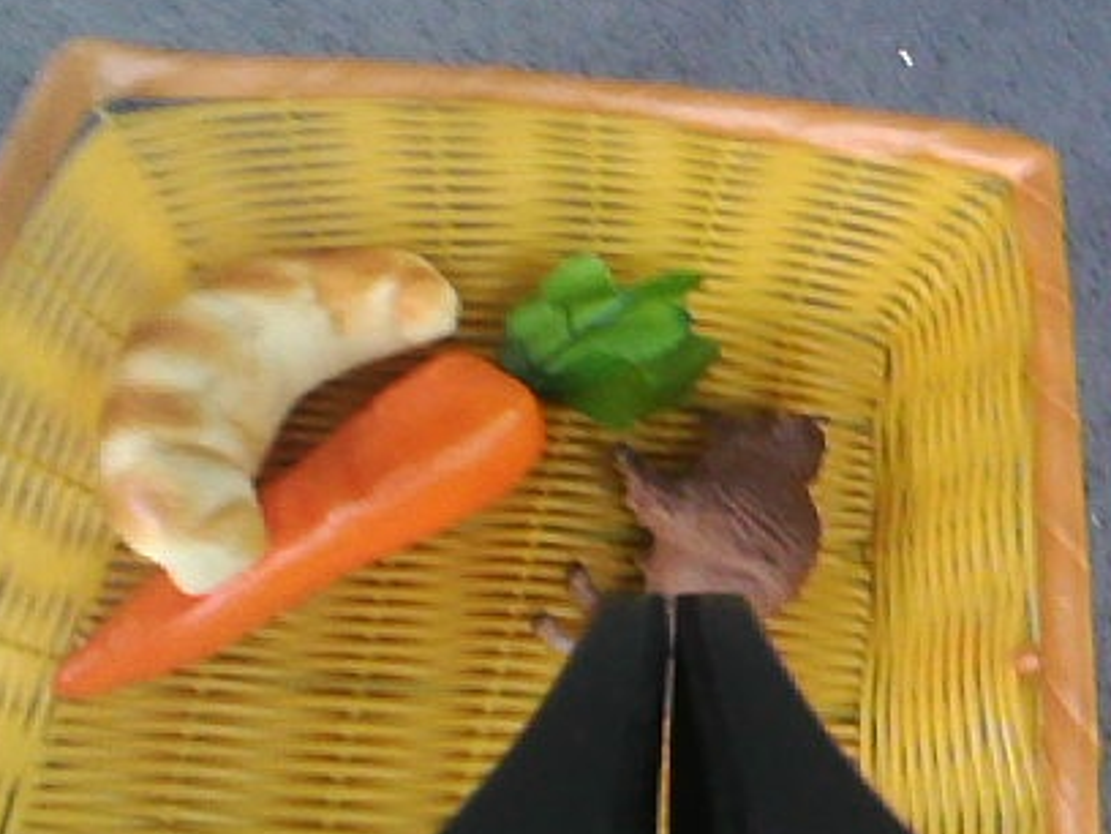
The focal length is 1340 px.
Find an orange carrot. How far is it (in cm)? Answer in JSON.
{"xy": [450, 437], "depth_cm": 35.6}
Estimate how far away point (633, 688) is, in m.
0.094
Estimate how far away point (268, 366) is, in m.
0.357
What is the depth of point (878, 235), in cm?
39.9
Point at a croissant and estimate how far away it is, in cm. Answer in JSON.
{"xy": [208, 377], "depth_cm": 34.6}
